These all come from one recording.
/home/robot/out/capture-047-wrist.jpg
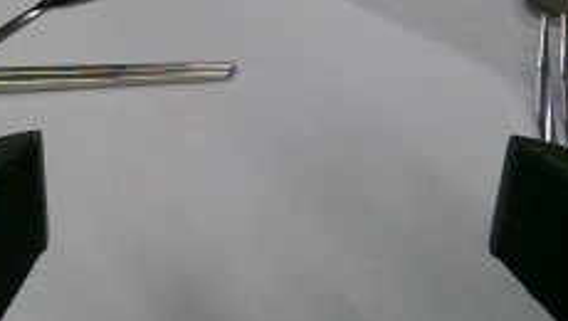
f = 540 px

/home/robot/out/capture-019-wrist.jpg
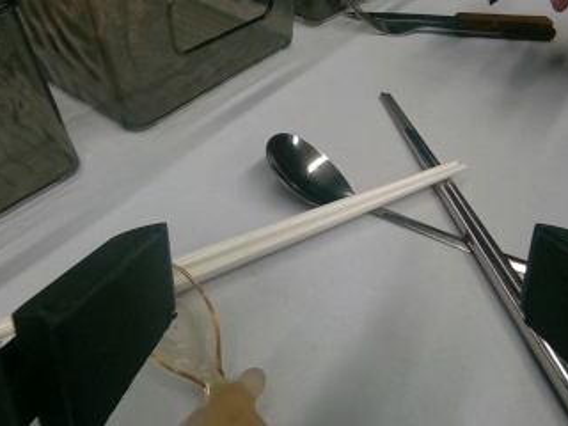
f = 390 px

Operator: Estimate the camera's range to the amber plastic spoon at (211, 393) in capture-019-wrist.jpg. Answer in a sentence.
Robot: In camera coordinates, the amber plastic spoon at (211, 393) in capture-019-wrist.jpg has a depth of 12.3 cm.
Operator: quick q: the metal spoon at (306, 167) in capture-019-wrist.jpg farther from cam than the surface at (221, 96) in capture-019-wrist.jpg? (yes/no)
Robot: No
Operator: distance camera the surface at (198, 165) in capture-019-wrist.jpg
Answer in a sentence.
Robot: The depth at the surface at (198, 165) in capture-019-wrist.jpg is 20.2 cm.
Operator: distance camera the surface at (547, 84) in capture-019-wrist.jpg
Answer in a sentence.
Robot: The camera is separated from the surface at (547, 84) in capture-019-wrist.jpg by 29.0 cm.
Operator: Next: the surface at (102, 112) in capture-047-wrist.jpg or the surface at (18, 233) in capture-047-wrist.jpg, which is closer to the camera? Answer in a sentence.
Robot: Of the surface at (102, 112) in capture-047-wrist.jpg and the surface at (18, 233) in capture-047-wrist.jpg, the lower depth value goes to the surface at (18, 233) in capture-047-wrist.jpg.
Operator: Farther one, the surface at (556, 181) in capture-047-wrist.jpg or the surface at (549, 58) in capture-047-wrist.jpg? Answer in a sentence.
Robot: As for the surface at (556, 181) in capture-047-wrist.jpg and the surface at (549, 58) in capture-047-wrist.jpg, the farther away is the surface at (549, 58) in capture-047-wrist.jpg.
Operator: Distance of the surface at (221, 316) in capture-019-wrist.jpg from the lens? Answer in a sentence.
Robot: As far as I can tell, the surface at (221, 316) in capture-019-wrist.jpg is 15.0 cm from the camera.
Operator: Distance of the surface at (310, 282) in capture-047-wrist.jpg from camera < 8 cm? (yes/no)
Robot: No
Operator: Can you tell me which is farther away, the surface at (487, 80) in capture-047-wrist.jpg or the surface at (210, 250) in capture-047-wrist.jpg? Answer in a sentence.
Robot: Between the surface at (487, 80) in capture-047-wrist.jpg and the surface at (210, 250) in capture-047-wrist.jpg, the more distant from the lens is the surface at (487, 80) in capture-047-wrist.jpg.
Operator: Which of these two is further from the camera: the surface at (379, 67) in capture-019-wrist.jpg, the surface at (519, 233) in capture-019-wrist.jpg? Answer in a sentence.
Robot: In terms of distance to the camera, between the surface at (379, 67) in capture-019-wrist.jpg and the surface at (519, 233) in capture-019-wrist.jpg the larger belongs to the surface at (379, 67) in capture-019-wrist.jpg.
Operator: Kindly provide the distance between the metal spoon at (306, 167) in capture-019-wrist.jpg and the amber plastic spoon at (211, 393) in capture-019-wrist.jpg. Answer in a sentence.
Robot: The straight-line distance between the metal spoon at (306, 167) in capture-019-wrist.jpg and the amber plastic spoon at (211, 393) in capture-019-wrist.jpg is 10.4 cm.
